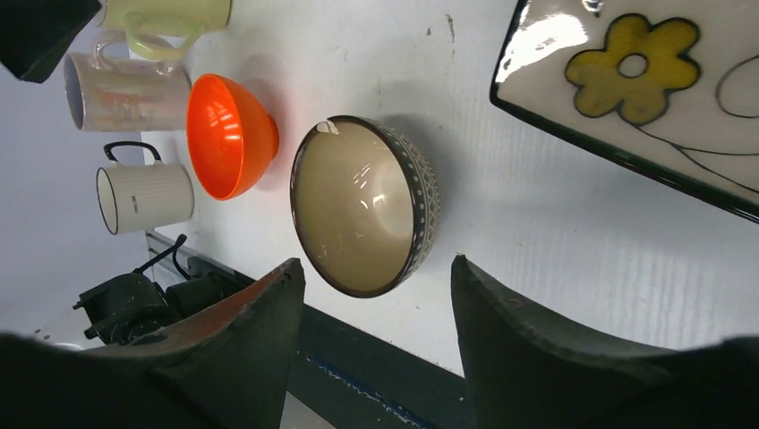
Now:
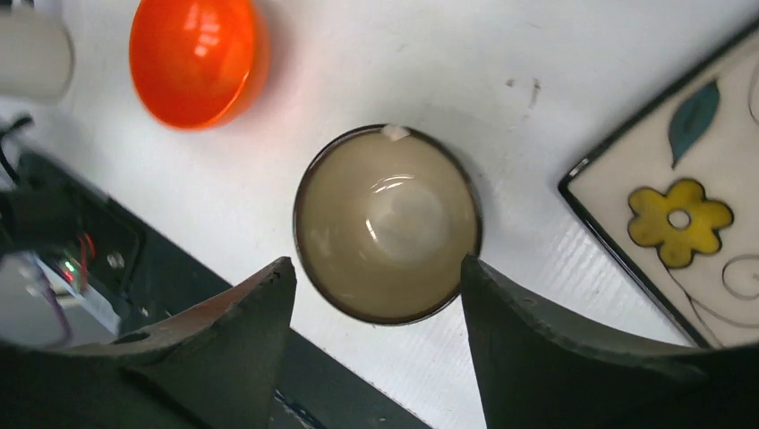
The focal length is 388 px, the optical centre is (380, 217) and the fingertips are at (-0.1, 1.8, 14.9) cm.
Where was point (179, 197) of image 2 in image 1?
[265, 253]
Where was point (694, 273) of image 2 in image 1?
[675, 116]
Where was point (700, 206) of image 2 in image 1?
[650, 38]
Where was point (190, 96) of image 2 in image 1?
[230, 173]
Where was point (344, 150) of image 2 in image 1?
[308, 161]
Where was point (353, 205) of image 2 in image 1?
[349, 203]
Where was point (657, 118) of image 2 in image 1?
out of view
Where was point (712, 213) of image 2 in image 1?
[669, 37]
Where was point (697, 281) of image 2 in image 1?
[683, 124]
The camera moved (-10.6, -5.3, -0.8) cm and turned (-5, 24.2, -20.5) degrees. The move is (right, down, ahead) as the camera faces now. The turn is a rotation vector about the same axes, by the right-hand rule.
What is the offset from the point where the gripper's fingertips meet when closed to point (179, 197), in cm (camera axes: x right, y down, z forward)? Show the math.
Match in image 1: (265, 253)
Lens distortion: small
With the camera's turn undone = (265, 253) rotated by (5, -24.2, 20.5) degrees = (49, 136)
Parallax in x = 49 − 179 = -130 px
Pixels from centre = 49 − 380 = -331 px
Depth = (focal length × move right − pixels from centre × move ahead) ÷ parallax = (388 × (-10.6) − (-331) × (-0.8)) ÷ (-130) = (-4112.8 − 264.8) ÷ (-130) = -4377.6 ÷ (-130) = 33.7 cm
Right of the camera = (x − centre x) × depth ÷ focal length = (179 − 380) × 33.7 ÷ 388 = -17.5 cm
Down from the camera = (y − centre y) × depth ÷ focal length = (197 − 217) × 33.7 ÷ 388 = -1.7 cm
Offset = (right, down, depth) − fingertips = (-17.5, -1.7, 33.7) − (-0.1, 1.8, 14.9) = (-17.4, -3.5, 18.8) cm
Between the fingers? no
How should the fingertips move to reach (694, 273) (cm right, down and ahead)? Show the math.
Match in image 1: (675, 116)
Lens distortion: small
With the camera's turn undone = (675, 116) rotated by (5, -24.2, 20.5) degrees = (492, 168)
Parallax in x = 492 − 694 = -202 px
Pixels from centre = 492 − 380 = 112 px
Depth = (focal length × move right − pixels from centre × move ahead) ÷ parallax = (388 × (-10.6) − 112 × (-0.8)) ÷ (-202) = (-4112.8 − (-89.6)) ÷ (-202) = -4023.2 ÷ (-202) = 19.9 cm
Right of the camera ≈ 16.3 cm
Down from the camera ≈ 2.9 cm
Offset = (right, down, depth) − fingertips = (16.3, 2.9, 19.9) − (-0.1, 1.8, 14.9) = (16.4, 1.1, 5.0) cm
Between the fingers? no
